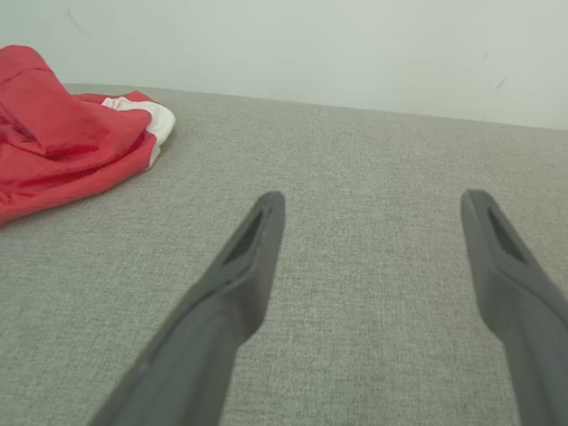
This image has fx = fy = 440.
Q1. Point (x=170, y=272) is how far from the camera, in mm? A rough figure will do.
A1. Around 252 millimetres.

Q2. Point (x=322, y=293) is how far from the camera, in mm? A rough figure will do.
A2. Around 236 millimetres.

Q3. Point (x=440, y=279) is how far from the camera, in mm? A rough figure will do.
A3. Around 239 millimetres.

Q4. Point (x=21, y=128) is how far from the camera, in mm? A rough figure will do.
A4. Around 307 millimetres.

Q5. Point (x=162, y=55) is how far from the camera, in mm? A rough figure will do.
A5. Around 626 millimetres.

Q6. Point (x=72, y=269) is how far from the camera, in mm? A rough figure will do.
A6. Around 256 millimetres.

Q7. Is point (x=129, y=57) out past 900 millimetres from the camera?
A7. no

